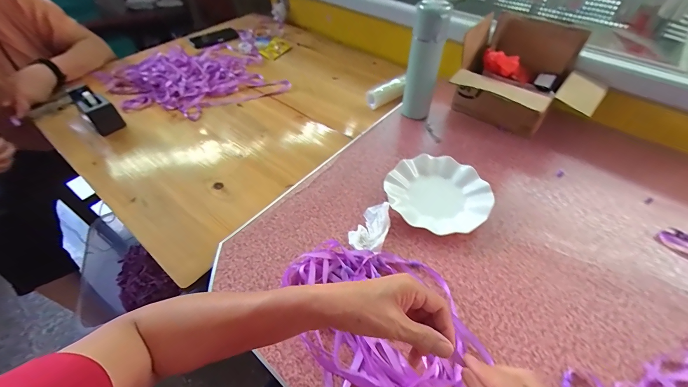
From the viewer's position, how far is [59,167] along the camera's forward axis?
1.069m

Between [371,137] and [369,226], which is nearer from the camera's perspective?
[369,226]

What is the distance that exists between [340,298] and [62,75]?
1121 millimetres

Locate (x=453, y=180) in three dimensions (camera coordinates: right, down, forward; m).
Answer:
(0.212, -0.024, 0.588)

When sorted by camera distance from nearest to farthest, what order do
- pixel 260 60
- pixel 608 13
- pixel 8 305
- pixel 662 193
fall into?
pixel 662 193 < pixel 260 60 < pixel 8 305 < pixel 608 13

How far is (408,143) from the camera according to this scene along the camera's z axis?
0.681m

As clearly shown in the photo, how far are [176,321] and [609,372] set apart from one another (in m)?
0.523

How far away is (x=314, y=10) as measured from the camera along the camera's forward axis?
3.521 feet

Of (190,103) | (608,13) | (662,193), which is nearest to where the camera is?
(662,193)

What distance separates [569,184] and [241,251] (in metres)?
0.628

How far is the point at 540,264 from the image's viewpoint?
47.7 cm

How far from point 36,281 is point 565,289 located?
5.135ft

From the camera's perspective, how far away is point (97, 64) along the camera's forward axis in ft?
3.248

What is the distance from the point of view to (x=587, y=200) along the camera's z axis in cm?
56.6

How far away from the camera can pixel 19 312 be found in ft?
3.954

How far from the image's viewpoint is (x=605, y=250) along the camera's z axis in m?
0.500

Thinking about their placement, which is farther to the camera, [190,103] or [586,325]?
[190,103]

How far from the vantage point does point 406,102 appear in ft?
2.313

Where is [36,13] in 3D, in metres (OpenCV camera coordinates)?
(-0.872, -0.511, 0.860)

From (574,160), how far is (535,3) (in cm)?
160.7

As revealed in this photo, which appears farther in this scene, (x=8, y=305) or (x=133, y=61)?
(x=8, y=305)

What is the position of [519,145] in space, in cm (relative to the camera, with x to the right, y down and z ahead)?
(39.0, -10.7, 67.4)

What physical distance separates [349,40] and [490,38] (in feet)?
1.943
